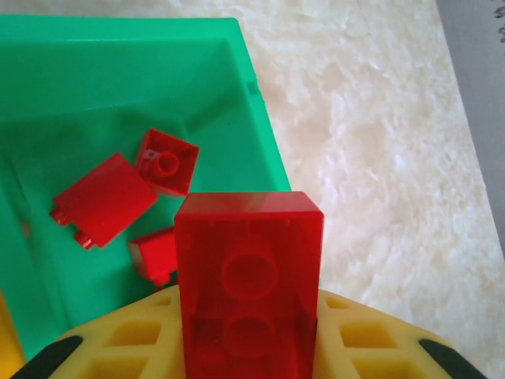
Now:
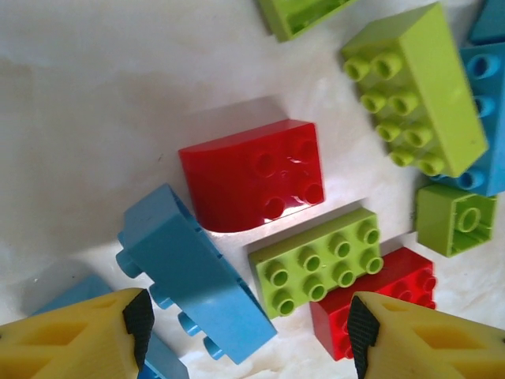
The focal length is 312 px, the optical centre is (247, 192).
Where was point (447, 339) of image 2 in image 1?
on the gripper
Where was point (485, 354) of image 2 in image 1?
on the gripper
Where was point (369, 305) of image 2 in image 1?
on the gripper
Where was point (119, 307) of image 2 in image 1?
on the gripper
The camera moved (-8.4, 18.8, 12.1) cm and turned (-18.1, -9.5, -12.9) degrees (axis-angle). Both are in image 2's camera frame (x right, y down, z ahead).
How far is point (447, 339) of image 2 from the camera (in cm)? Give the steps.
Same point in image 1: it moves with the camera, so can't triangulate
Estimated depth ≈ 7.0 cm
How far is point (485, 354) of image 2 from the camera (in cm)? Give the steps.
Same point in image 1: it moves with the camera, so can't triangulate
Estimated depth ≈ 5.8 cm
